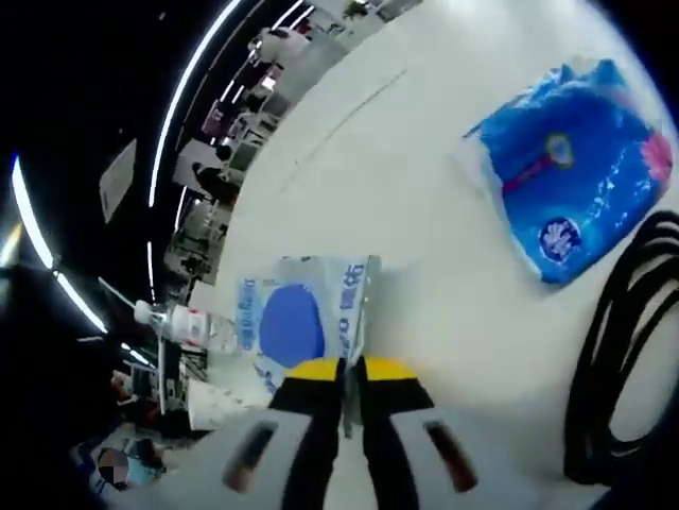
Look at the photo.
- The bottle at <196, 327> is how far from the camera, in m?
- 0.252 m
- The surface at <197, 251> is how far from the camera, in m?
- 4.710 m
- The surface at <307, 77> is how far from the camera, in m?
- 0.852 m
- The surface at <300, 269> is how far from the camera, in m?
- 0.180 m
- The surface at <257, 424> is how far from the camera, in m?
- 0.050 m
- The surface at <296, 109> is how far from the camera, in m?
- 0.655 m
